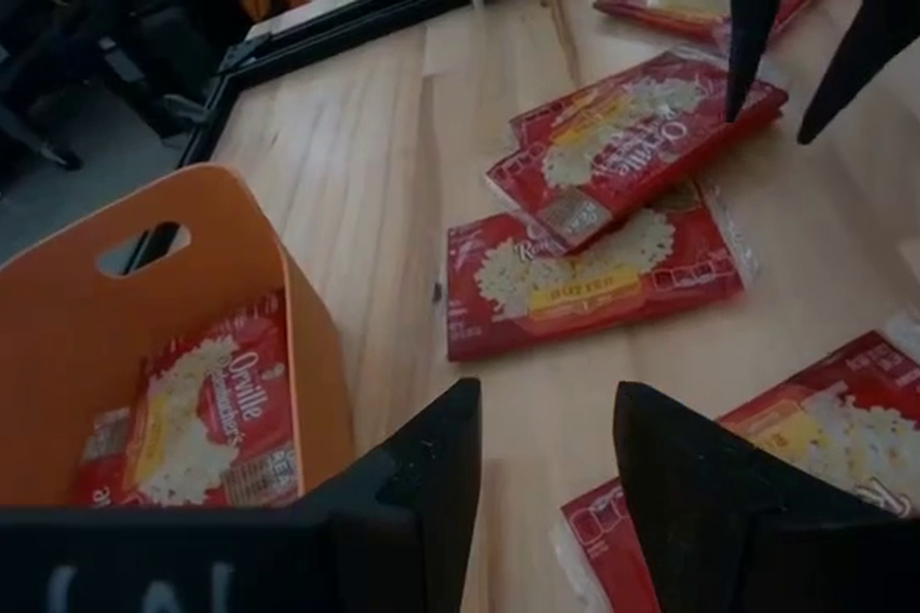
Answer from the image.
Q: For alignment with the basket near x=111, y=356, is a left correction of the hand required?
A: yes
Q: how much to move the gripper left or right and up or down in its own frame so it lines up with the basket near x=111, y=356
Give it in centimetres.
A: left 26.1, down 8.9
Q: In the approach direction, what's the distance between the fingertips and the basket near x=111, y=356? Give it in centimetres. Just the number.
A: 21.8
